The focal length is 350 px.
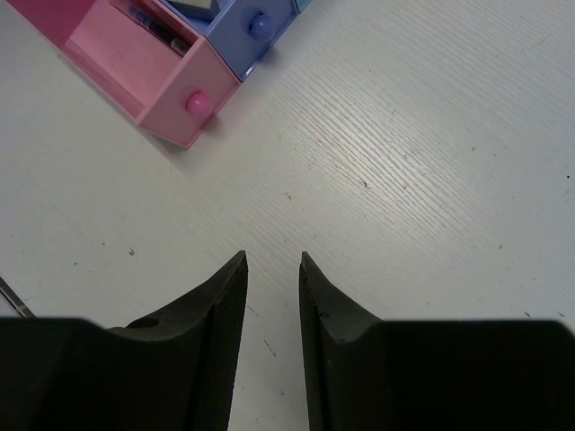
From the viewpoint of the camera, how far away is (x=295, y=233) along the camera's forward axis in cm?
28.8

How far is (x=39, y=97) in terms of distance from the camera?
34.0 centimetres

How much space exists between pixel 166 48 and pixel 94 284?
22.5 cm

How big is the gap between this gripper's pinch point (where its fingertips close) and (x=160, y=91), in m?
0.15

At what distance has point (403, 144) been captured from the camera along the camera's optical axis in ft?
0.90

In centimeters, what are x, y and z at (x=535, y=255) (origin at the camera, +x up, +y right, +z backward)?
(-2.5, 18.1, -25.4)

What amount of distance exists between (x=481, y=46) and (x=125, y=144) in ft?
1.01

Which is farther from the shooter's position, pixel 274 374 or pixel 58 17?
pixel 58 17

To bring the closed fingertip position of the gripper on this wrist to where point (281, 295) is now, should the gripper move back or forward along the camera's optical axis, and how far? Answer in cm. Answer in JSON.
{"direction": "forward", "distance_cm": 13.9}

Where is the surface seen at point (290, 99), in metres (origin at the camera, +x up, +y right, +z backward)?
(0.101, 0.002, -0.292)

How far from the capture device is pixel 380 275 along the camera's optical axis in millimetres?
274

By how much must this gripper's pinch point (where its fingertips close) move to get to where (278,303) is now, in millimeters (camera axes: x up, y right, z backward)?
(-52, -2, -140)

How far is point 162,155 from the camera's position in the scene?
0.31 meters

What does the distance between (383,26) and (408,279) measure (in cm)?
20.2

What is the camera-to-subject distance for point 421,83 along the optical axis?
10.74 inches

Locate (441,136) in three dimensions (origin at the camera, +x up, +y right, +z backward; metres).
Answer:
(0.065, 0.118, -0.269)

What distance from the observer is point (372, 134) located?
0.28m

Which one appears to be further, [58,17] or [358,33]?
[58,17]

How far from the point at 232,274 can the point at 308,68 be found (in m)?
0.23

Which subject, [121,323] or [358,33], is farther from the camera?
[121,323]

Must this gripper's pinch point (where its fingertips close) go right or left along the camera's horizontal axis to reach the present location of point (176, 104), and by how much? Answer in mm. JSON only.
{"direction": "left", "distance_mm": 74}

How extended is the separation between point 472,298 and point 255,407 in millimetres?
193

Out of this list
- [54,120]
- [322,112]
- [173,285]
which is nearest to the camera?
[322,112]

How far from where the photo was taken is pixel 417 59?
0.899ft

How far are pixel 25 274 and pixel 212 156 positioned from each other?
0.723ft

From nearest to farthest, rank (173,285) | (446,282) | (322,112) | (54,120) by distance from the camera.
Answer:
(446,282)
(322,112)
(173,285)
(54,120)

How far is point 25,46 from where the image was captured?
34.4cm
